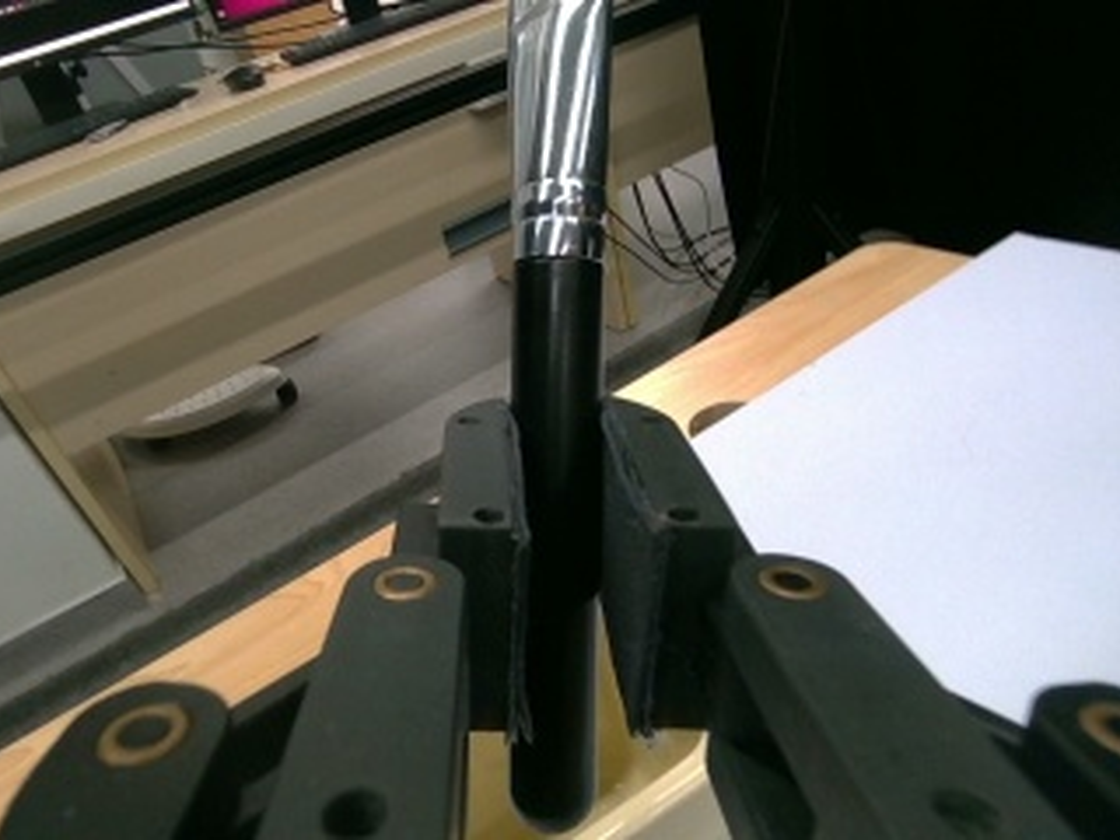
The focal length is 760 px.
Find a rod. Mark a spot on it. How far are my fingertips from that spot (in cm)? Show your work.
Where the fingertips would meet: at (542, 469), depth ≈ 11.4 cm
Rod: at (565, 78), depth ≈ 9.5 cm
Ahead = object depth − fingertip depth = 9.5 − 11.4 = -1.9 cm
Right of the fingertips ≈ 0.1 cm
Down from the fingertips ≈ -5.0 cm
Total distance = √(ahead² + right² + down²) = √((-1.9)² + 0.1² + (-5.0)²) = 5.3 cm
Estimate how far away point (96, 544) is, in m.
1.37
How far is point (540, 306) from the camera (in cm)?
9.8
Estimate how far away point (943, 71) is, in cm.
115.7
